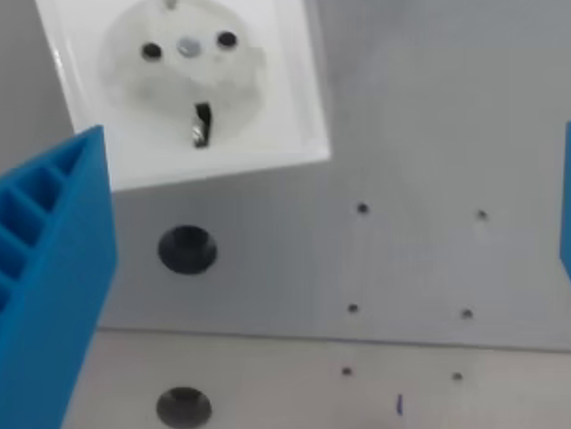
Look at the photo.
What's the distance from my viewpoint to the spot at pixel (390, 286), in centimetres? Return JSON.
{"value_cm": 35.6}
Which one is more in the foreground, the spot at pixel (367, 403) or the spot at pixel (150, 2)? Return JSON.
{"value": "spot at pixel (150, 2)"}
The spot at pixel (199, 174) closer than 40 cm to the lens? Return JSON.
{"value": true}
